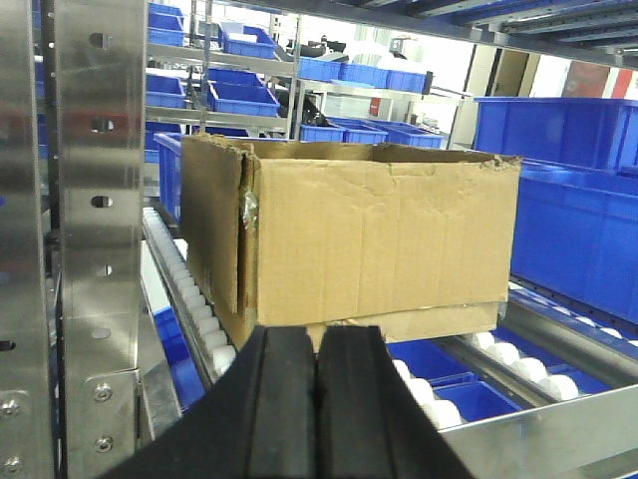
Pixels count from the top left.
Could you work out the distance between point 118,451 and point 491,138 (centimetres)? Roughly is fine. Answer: 109 centimetres
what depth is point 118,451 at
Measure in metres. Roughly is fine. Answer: 0.40 metres
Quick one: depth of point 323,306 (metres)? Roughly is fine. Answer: 0.47 metres
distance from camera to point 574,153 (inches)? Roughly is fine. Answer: 42 inches
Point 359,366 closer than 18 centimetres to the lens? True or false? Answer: true
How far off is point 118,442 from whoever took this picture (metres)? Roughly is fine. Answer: 0.40 metres
